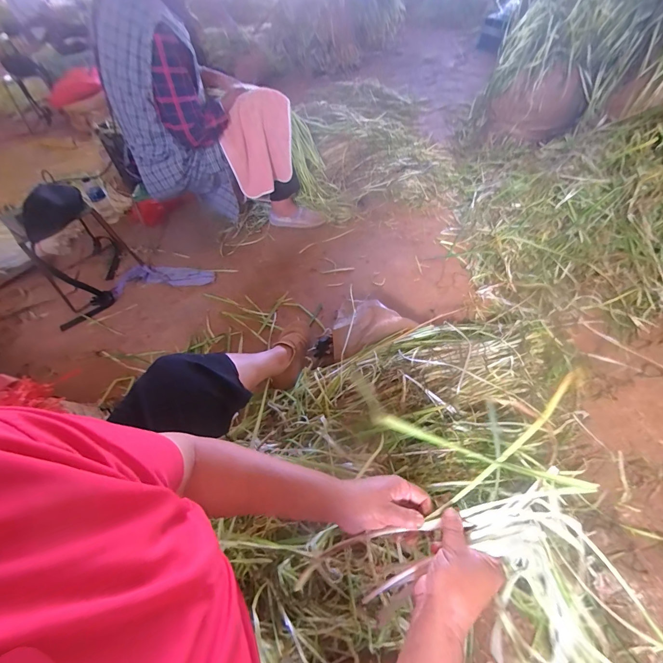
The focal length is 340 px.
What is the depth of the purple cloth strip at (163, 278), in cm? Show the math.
Opposite edges: (112, 290), (216, 276)
Actual span ≈ 39.9 cm
Span in pixels = √((216 - 112)² + (290 - 276)²) = 105 px
Depth = focal length × actual span / span in pixels = 340 × 39.9 / 105 = 129.2 cm
